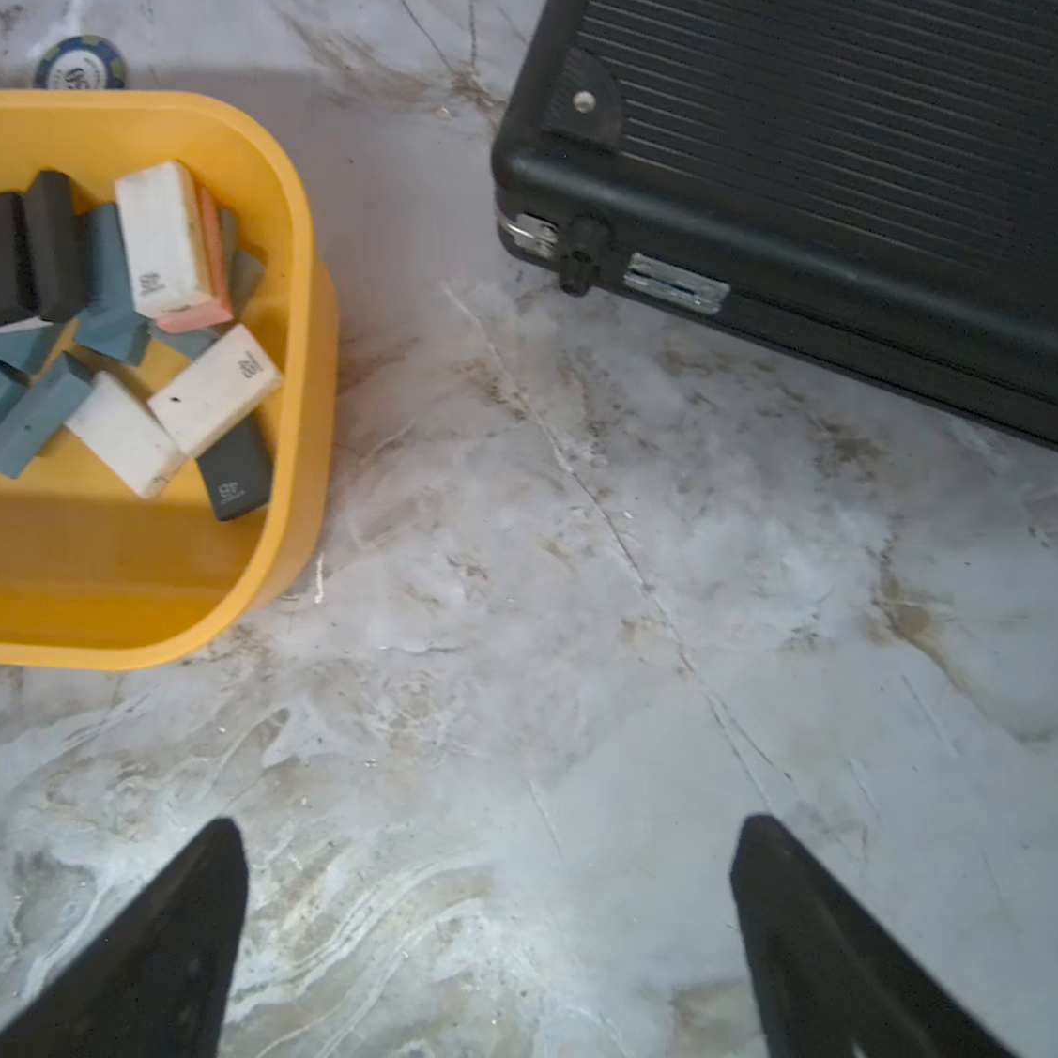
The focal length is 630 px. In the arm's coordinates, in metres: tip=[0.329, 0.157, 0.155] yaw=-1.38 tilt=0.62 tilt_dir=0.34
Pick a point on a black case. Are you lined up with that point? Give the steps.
Black case: pixel (973, 177)
Going straight down, the gripper lands at: (534, 698)
Error right in the image ~ 0.126 m
Error up in the image ~ 0.145 m
Image right, in the arm's axes = (cos(yaw), sin(yaw)) = (cos(-1.38), sin(-1.38)) = (0.190, -0.982)
Image up, in the arm's axes = (-sin(yaw), cos(yaw)) = (0.982, 0.190)
Move = error right * image right + error up * image up = 0.126 * (0.190, -0.982) + 0.145 * (0.982, 0.190) = (0.166, -0.096) m
Goal = tip + move = (0.329, 0.157) + (0.166, -0.096) = (0.495, 0.061) m
Distance to move = sqrt(0.166**2 + (-0.096)**2) = 0.192 m
Lined up (within 0.02 m)? 0.192 >= 0.02, so no
